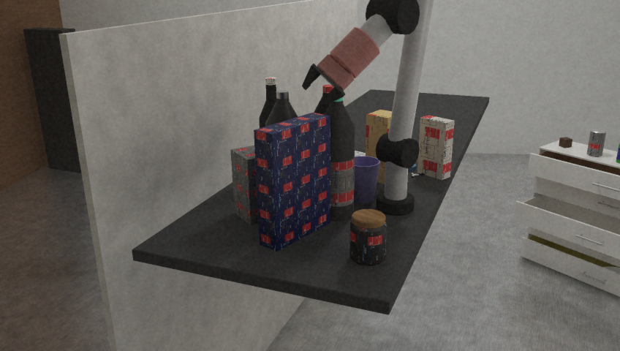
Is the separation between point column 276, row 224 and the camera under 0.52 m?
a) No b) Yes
a
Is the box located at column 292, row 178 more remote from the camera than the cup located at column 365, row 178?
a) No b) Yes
a
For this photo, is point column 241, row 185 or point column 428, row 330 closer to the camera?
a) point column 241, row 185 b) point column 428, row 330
a
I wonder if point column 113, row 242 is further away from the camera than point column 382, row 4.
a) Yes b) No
a
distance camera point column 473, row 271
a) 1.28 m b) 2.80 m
b
